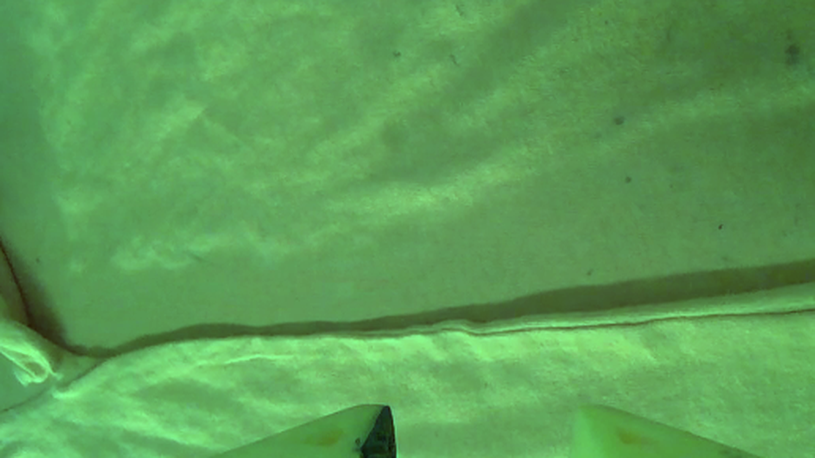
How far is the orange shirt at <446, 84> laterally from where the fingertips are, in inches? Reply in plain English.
Should be 0.3 inches to the left.
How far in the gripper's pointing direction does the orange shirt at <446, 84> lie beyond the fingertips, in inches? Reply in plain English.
3.7 inches along the approach axis.
